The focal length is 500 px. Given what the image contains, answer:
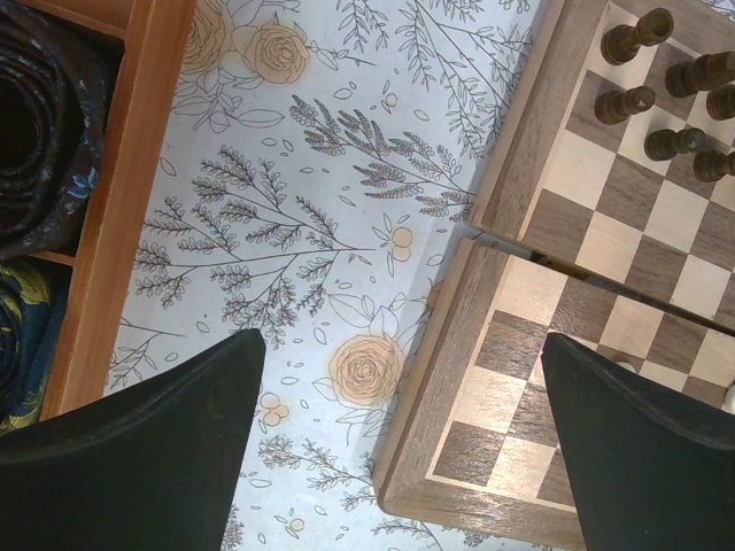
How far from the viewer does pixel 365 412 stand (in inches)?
10.36

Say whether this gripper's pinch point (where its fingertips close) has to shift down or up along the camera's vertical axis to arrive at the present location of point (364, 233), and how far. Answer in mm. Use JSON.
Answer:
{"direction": "up", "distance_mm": 41}

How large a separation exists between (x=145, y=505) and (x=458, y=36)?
9.30 inches

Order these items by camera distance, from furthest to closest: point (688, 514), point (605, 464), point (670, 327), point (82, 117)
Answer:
point (670, 327) → point (82, 117) → point (605, 464) → point (688, 514)

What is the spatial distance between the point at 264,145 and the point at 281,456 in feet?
0.517

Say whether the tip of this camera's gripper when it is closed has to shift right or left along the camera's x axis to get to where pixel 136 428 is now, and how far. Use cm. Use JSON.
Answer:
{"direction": "left", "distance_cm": 4.9}

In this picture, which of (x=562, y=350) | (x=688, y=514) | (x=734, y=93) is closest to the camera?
(x=688, y=514)

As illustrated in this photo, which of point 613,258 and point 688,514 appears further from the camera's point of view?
point 613,258

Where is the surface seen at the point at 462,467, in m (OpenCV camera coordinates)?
(0.049, 0.098, 0.247)

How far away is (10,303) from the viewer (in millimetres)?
191

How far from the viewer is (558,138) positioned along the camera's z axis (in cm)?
22.8

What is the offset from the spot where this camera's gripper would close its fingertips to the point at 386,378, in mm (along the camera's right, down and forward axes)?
(-1, 34, 113)

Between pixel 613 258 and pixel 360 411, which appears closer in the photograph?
pixel 613 258

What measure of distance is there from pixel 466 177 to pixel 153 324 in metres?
0.170

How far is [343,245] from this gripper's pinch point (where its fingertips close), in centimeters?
10.9

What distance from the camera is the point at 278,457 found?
261mm

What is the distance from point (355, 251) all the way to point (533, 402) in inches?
4.70

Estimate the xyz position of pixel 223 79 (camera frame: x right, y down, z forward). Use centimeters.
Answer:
(-6.5, -9.0, 23.3)

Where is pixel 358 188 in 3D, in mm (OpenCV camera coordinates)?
(-4, -43, 246)

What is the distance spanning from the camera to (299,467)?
26.3cm

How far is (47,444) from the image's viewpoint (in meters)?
0.070

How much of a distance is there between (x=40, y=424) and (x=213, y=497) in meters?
0.043

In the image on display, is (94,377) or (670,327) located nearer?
(94,377)

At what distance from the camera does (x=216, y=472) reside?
0.116 metres

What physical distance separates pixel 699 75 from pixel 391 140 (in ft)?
0.478

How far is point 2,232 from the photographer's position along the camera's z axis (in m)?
0.174

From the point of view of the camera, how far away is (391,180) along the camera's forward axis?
0.812 ft
